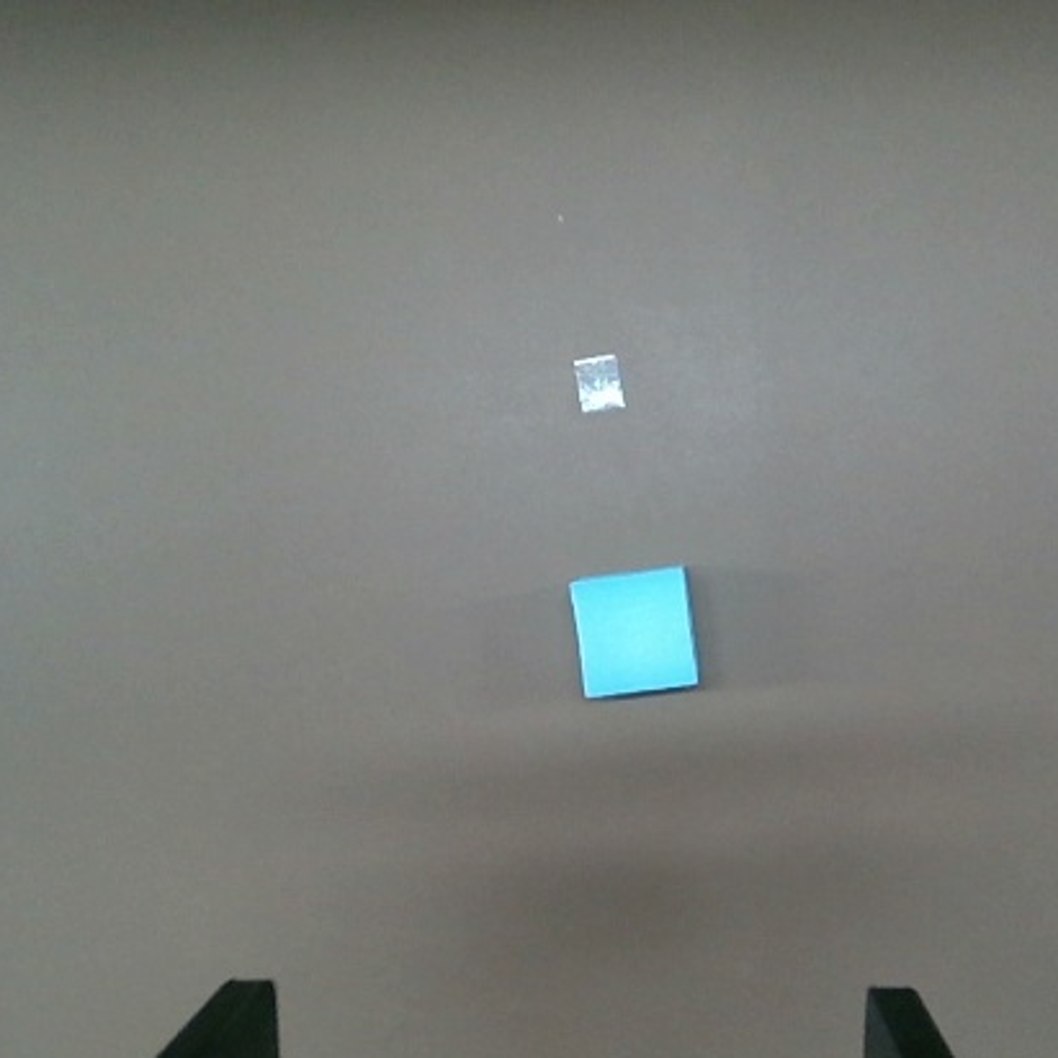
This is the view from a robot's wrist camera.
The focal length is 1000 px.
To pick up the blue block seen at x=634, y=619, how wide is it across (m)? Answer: 0.063 meters
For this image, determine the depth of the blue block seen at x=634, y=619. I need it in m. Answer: 0.543 meters
